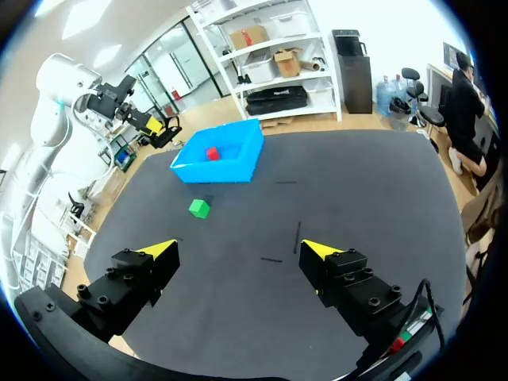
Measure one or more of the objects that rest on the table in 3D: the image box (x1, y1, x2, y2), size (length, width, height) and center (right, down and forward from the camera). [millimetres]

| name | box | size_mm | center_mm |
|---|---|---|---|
| green cube | [189, 199, 210, 219] | [34, 33, 27] | [-119, 46, 361] |

